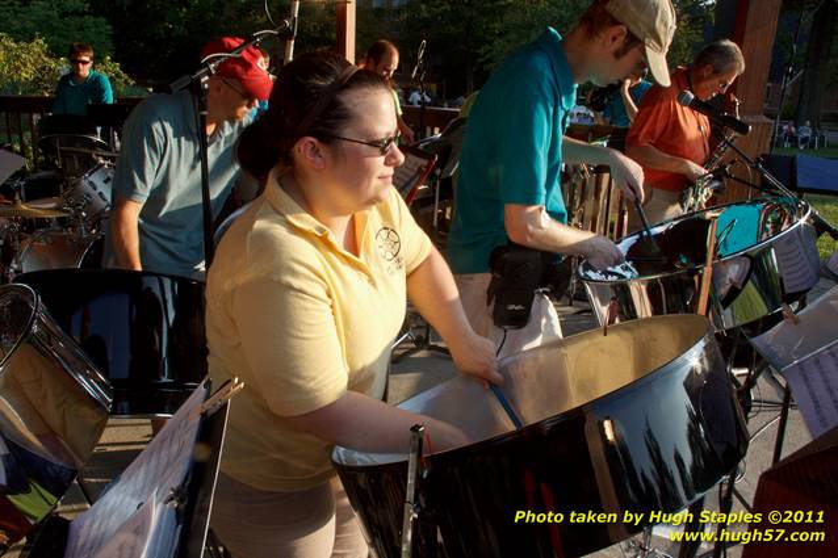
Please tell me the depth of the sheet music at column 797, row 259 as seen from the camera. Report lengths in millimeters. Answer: Its depth is about 3169 millimeters.
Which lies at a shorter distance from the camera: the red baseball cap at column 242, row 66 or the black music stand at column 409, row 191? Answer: The red baseball cap, by the look of it.
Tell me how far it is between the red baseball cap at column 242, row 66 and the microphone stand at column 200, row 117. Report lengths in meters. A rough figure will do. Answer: I'd say 0.32 meters.
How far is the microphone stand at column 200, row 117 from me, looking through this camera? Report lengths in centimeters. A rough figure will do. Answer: It's about 330 centimeters away.
